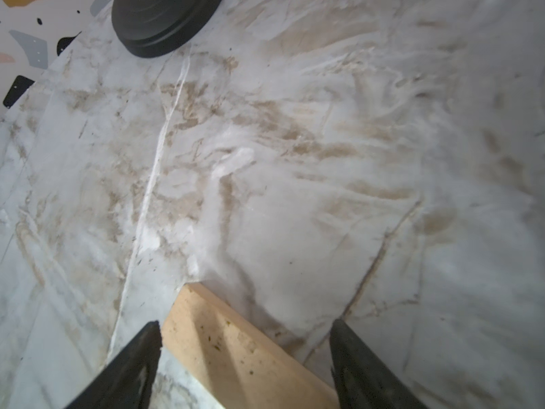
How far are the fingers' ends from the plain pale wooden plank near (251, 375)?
16mm
